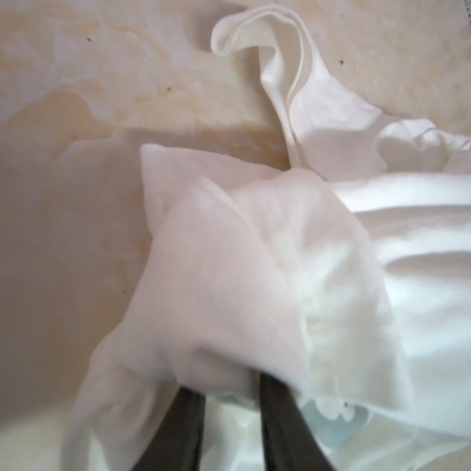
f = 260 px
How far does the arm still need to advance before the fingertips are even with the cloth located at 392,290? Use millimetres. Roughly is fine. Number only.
22
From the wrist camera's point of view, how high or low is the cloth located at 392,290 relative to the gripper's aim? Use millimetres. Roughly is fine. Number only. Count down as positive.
-22
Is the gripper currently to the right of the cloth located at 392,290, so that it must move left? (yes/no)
no
